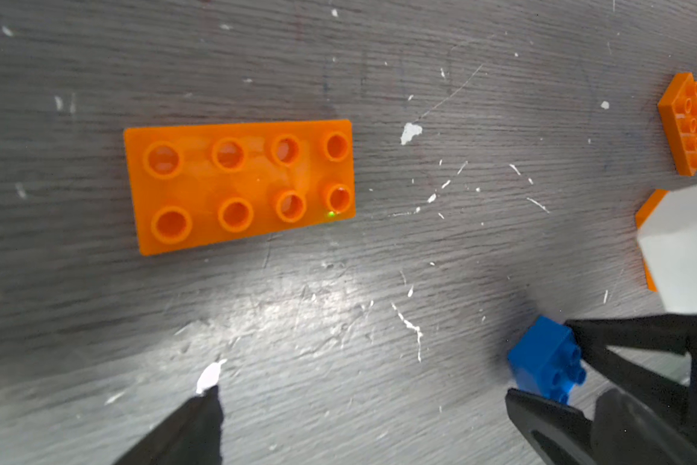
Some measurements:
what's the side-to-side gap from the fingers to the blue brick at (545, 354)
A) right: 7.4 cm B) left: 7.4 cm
A
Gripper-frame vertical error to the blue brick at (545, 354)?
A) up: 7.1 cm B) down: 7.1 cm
B
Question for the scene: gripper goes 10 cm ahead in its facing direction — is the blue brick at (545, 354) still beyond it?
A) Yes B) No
B
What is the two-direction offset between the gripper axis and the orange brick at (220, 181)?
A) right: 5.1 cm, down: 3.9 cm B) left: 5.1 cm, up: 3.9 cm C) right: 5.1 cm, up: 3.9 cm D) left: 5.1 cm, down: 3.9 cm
B
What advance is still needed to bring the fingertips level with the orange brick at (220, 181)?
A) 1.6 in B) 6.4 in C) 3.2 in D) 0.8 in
A
